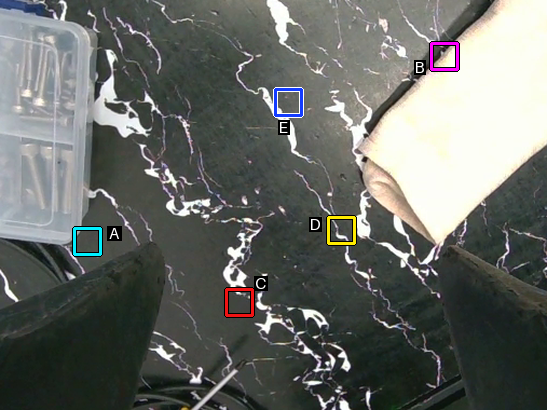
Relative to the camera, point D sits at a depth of 358 millimetres.
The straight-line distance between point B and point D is 145 millimetres.
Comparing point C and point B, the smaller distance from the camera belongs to point B.
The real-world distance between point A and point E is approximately 178 millimetres.
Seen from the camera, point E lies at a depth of 319 millimetres.
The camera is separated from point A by 351 millimetres.
